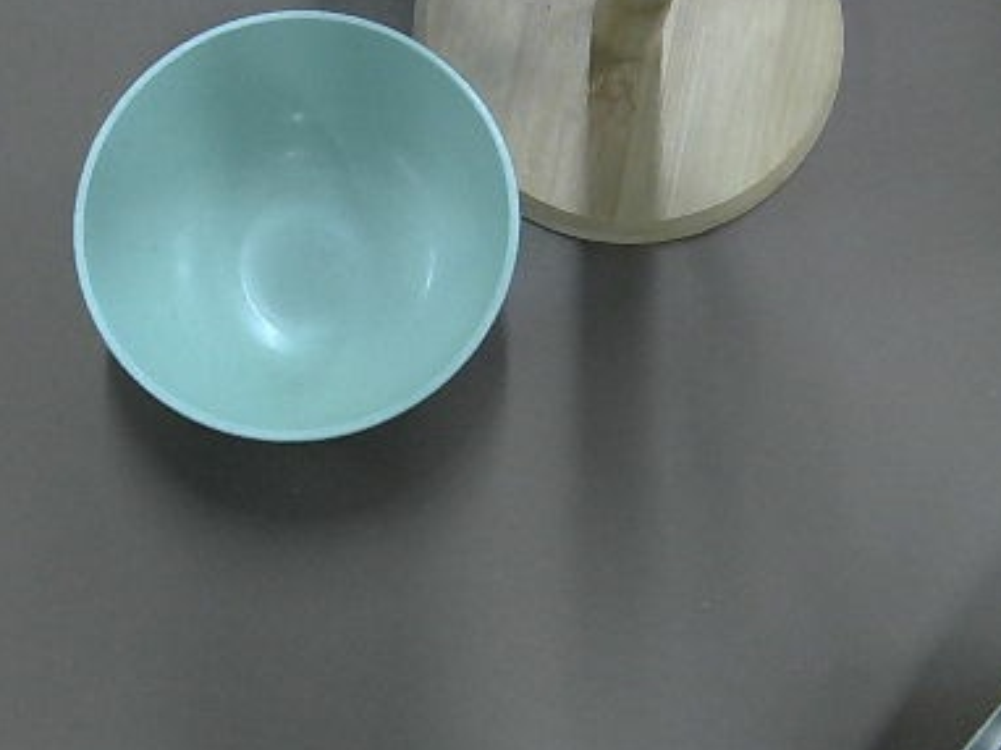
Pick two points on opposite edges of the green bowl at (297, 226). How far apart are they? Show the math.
True size ≈ 13.3 cm
Opposite edges: (74, 225), (517, 225)
Size in pixels = 517 - 74 = 443 px
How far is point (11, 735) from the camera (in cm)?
39.2
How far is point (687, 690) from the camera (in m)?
0.390
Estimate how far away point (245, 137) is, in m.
0.402
